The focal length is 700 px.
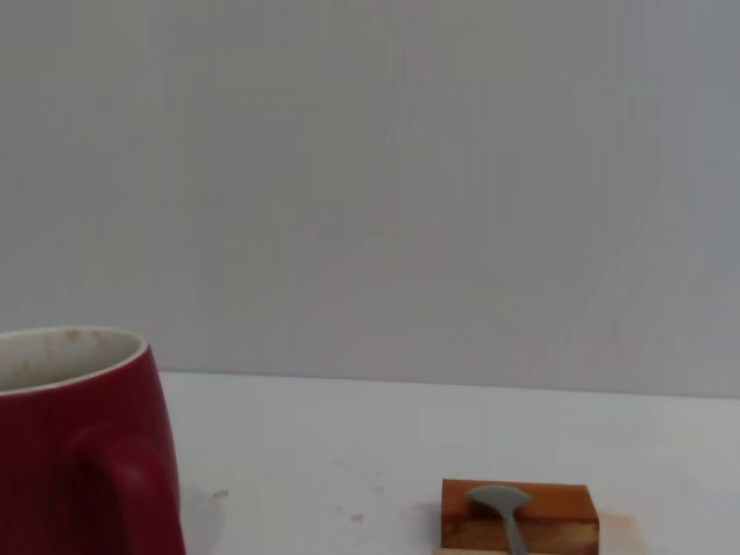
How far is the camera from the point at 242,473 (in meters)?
0.348

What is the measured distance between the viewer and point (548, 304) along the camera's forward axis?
0.442 metres

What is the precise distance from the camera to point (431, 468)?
352 millimetres

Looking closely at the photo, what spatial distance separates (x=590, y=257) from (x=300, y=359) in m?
0.201

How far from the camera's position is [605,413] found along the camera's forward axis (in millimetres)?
417

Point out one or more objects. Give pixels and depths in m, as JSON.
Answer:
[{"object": "orange-brown block", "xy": [567, 511], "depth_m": 0.275}]

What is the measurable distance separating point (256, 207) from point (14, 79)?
178 millimetres

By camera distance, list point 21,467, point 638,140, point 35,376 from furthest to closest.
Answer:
point 638,140, point 35,376, point 21,467

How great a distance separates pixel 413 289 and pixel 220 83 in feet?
0.580

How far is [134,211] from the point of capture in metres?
0.469

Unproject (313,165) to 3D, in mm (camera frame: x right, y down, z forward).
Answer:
(-40, -71, 441)

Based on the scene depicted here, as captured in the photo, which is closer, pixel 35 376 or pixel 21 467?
pixel 21 467

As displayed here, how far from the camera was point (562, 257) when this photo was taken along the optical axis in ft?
1.420

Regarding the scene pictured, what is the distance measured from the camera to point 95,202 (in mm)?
472

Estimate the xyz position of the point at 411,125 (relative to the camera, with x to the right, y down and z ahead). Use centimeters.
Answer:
(2.0, -9.3, 42.5)

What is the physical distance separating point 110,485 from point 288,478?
0.144 meters

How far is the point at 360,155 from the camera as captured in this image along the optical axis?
1.427 ft

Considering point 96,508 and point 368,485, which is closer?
point 96,508
